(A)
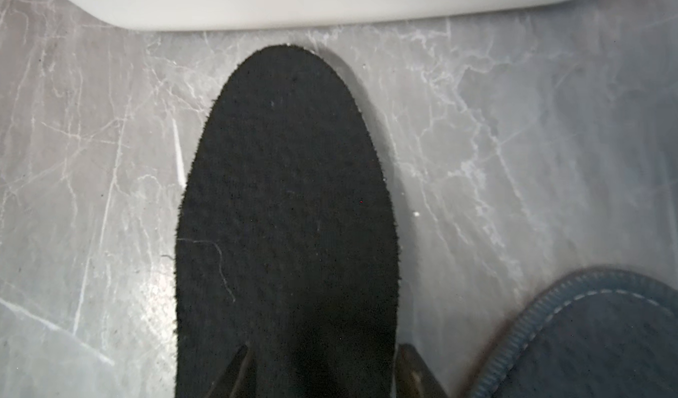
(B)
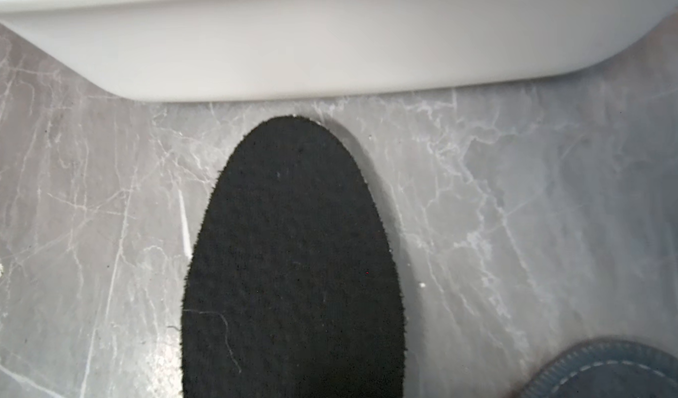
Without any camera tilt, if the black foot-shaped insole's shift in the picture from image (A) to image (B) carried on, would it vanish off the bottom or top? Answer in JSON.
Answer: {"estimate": "bottom"}
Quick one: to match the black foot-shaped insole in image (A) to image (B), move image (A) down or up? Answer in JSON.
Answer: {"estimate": "down"}
